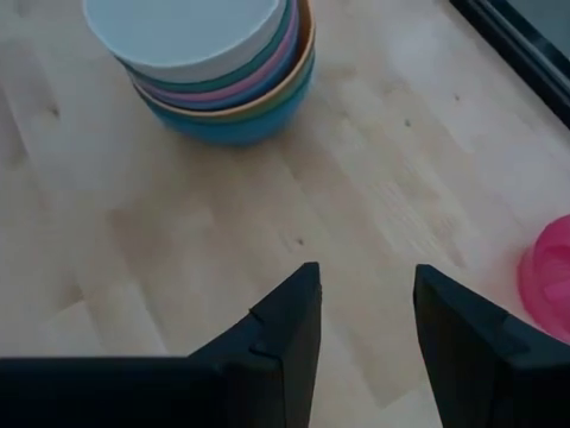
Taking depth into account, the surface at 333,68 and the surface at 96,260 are 315 millimeters apart.
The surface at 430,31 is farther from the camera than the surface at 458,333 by 389 millimeters.
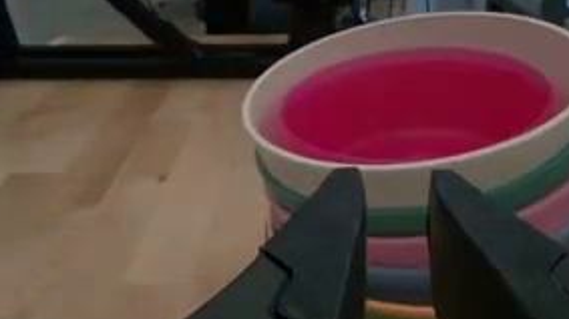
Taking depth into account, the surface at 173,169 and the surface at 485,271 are 478 millimeters apart.
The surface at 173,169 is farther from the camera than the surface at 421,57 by 209 millimeters.
